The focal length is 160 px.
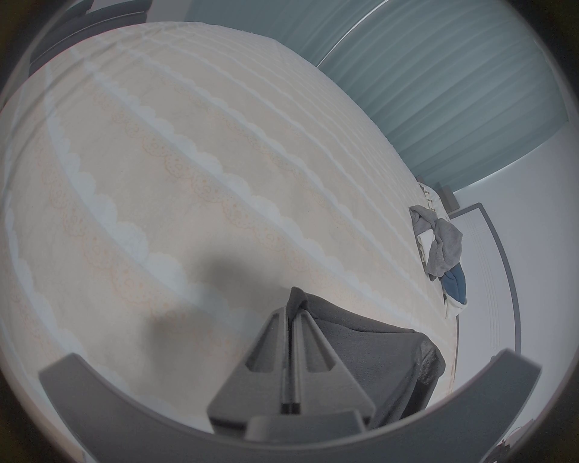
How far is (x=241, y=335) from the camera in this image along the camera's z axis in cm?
8.3

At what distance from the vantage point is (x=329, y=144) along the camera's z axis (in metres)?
0.234

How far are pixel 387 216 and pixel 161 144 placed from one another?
0.346 m

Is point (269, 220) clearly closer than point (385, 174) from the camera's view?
Yes

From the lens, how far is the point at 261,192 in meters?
0.126

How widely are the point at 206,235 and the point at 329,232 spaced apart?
0.374ft

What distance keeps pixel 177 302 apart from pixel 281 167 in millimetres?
141

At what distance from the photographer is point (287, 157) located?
0.529 ft

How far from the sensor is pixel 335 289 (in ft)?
0.447

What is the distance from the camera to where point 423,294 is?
0.287m

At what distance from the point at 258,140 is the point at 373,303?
22.5 centimetres

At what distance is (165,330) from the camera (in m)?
0.061

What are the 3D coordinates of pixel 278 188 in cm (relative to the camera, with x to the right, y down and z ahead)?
(-0.9, -4.0, 13.9)

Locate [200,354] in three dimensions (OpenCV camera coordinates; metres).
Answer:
(-0.049, 0.069, 0.066)

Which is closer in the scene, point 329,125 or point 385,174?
point 329,125

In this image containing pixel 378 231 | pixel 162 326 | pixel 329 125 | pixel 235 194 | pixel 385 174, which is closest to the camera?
pixel 162 326

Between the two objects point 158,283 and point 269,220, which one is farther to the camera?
point 269,220

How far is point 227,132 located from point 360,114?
2.659 feet

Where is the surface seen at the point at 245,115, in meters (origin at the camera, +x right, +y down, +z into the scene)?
(-0.050, -0.133, 0.150)

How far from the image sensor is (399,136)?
99.9cm

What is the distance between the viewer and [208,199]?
0.100m

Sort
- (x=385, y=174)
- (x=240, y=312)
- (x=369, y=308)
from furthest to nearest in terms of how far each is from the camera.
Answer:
(x=385, y=174), (x=369, y=308), (x=240, y=312)

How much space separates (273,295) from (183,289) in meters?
0.057
